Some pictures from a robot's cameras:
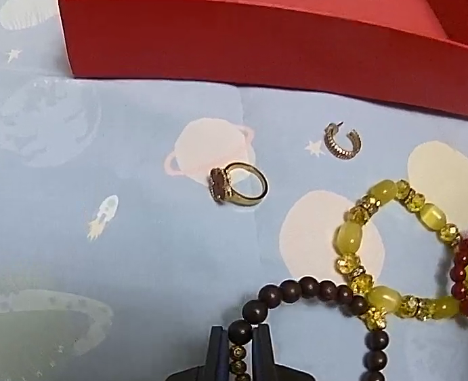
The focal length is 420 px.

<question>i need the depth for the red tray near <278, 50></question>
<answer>Approx. 183 millimeters</answer>
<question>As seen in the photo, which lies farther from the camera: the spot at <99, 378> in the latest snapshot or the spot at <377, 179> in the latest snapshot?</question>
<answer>The spot at <377, 179> in the latest snapshot</answer>
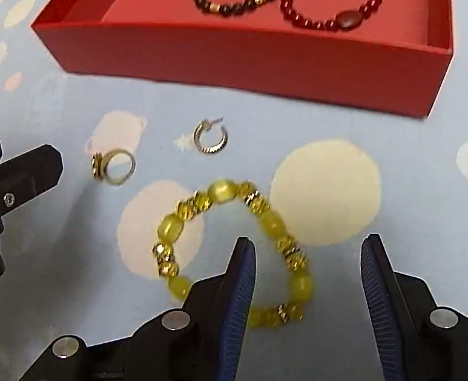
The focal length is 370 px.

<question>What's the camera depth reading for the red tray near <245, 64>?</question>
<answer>Approx. 176 millimeters</answer>
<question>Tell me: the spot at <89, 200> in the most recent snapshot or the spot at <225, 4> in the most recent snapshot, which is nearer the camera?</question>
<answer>The spot at <89, 200> in the most recent snapshot</answer>
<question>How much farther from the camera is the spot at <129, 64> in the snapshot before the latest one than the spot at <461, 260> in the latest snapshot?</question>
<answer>45 millimeters</answer>
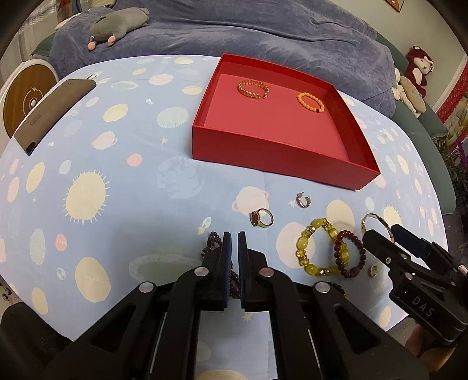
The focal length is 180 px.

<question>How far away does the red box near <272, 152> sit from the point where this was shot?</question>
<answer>Approx. 176 millimeters</answer>
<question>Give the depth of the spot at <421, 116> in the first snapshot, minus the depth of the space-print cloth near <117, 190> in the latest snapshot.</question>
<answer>51 millimeters</answer>
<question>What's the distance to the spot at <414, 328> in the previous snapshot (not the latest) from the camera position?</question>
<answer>Approx. 74 millimeters</answer>
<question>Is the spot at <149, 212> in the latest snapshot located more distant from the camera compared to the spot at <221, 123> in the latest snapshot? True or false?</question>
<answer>False</answer>
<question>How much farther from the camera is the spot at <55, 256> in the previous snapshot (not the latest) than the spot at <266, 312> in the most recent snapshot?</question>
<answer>61 millimeters</answer>
